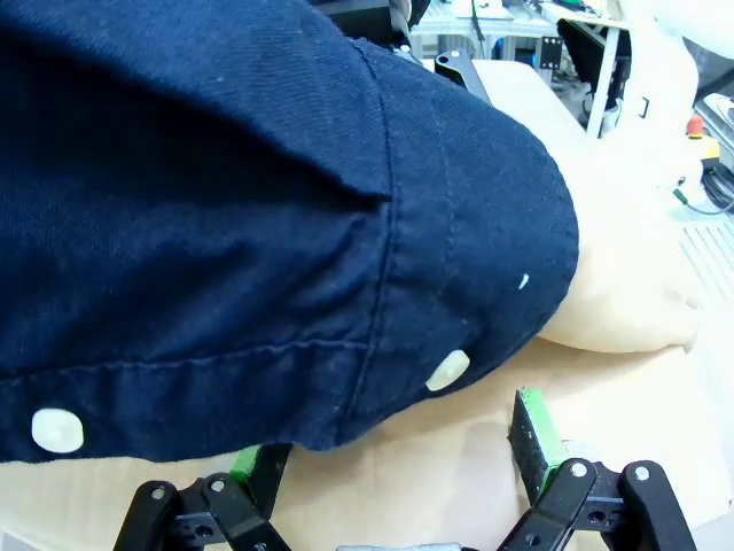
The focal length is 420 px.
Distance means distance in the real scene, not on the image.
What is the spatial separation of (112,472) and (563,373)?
331 mm

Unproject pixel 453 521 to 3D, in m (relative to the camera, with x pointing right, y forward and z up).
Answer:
(0.050, 0.211, -0.139)

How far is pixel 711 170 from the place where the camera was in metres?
0.595

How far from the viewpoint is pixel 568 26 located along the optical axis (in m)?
1.597

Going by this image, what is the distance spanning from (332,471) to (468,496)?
8.4cm

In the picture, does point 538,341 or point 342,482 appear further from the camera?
point 538,341

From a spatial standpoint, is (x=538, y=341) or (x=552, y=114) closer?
(x=538, y=341)

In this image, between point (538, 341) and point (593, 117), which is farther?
point (593, 117)

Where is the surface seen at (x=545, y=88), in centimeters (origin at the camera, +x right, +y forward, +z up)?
(27.4, 55.3, 29.7)

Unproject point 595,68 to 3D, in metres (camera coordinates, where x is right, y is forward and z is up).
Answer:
(1.077, 1.571, 1.005)

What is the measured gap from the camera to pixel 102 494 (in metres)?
0.227

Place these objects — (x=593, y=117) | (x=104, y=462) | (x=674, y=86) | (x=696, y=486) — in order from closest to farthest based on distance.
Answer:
(x=696, y=486)
(x=104, y=462)
(x=674, y=86)
(x=593, y=117)

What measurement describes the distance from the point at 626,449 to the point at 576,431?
41 mm

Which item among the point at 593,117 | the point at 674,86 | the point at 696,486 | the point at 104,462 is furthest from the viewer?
the point at 593,117

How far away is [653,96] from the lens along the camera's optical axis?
451 millimetres

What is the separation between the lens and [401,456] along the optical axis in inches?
9.44

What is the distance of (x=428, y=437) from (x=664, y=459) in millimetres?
171

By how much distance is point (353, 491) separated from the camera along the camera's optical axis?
228 millimetres

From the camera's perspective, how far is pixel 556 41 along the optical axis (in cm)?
127.9

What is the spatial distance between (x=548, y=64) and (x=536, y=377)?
5.069 feet

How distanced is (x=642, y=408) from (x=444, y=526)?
6.44 inches

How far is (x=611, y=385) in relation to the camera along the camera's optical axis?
10.13 inches

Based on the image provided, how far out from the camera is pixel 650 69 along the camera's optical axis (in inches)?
16.89
